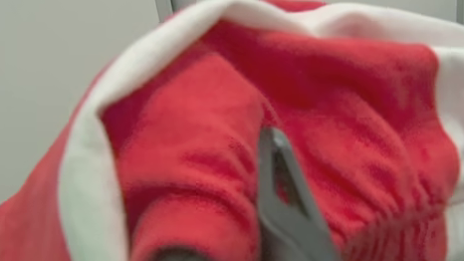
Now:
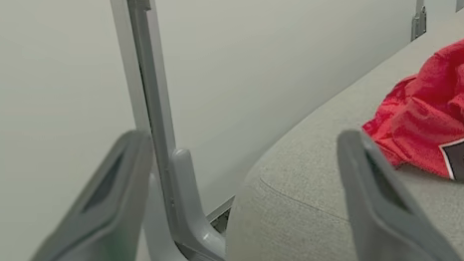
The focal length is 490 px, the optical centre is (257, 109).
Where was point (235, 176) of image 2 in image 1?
hidden
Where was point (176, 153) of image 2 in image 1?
hidden
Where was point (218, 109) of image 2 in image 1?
hidden
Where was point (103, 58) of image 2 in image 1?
hidden
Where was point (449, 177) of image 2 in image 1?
out of view
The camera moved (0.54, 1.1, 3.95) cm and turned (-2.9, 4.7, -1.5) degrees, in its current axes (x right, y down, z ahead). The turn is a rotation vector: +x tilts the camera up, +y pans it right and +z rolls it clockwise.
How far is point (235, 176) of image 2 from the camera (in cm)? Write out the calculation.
Match in image 1: hidden, so can't triangulate
Depth by eye ≈ 90.1 cm
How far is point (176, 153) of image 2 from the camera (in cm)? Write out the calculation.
Match in image 1: hidden, so can't triangulate
Depth by eye ≈ 75.5 cm
